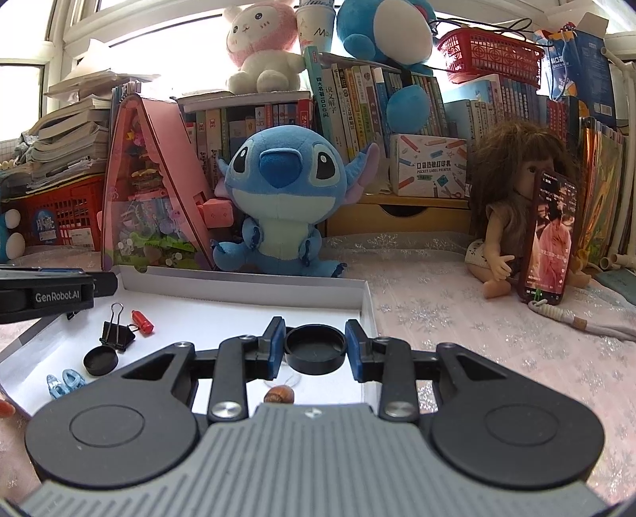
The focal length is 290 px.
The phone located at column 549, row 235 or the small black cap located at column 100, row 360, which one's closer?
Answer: small black cap
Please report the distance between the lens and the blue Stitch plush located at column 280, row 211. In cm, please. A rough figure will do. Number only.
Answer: 33
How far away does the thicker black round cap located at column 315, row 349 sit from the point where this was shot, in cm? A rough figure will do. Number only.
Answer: 14
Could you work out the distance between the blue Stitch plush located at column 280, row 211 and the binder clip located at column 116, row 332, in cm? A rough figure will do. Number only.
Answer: 22
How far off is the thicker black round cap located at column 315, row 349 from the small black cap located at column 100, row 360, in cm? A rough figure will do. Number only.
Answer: 20
